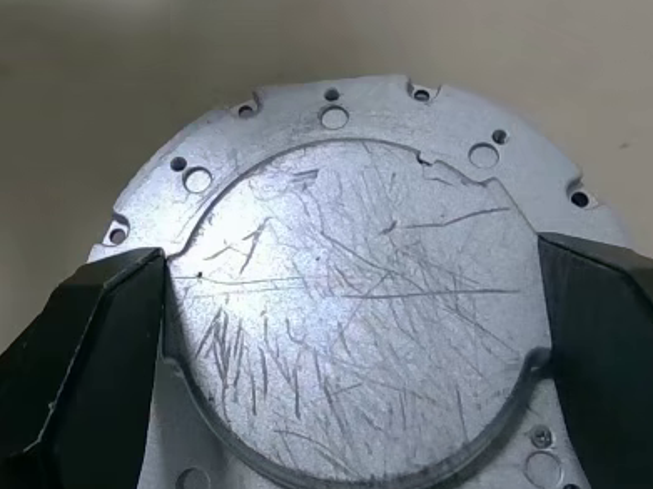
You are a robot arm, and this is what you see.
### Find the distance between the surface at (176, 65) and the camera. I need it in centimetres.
About 16.1 cm from the camera.

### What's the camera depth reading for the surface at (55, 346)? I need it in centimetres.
Somewhere near 6.8 cm.

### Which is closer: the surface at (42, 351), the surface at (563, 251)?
Going with the surface at (42, 351).

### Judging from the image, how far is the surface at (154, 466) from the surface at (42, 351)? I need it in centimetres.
Looks like 3.5 cm.

